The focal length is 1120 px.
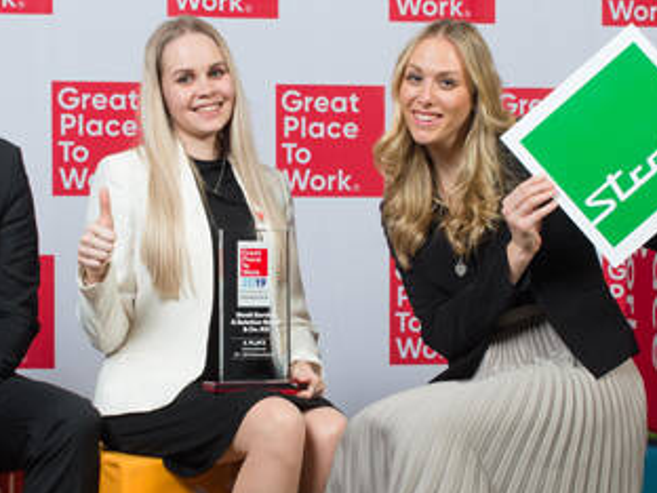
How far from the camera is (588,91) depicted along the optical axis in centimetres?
215

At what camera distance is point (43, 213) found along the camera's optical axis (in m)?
3.28

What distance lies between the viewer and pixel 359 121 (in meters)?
3.40

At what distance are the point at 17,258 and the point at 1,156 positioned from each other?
0.73ft

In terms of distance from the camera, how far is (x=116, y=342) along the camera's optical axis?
94.5 inches

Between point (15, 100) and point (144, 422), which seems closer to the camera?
point (144, 422)

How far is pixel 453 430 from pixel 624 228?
52cm

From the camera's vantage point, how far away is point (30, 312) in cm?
235

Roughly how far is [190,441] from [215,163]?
2.15ft

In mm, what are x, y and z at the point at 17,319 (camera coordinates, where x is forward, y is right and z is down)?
(2315, -645, 151)

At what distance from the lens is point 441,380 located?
2319 mm

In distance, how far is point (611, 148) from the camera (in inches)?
84.4

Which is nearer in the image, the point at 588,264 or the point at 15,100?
the point at 588,264

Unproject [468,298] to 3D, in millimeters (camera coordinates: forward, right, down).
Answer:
(2203, 275, 101)

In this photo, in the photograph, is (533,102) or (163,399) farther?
(533,102)

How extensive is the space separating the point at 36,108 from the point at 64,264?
46 cm

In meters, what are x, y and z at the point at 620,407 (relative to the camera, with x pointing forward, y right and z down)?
(2.11, 0.55, 0.30)

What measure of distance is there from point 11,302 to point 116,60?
1.18 meters

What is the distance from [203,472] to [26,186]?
2.39ft

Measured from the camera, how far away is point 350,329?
340cm

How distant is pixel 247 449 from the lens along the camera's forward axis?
2171 millimetres
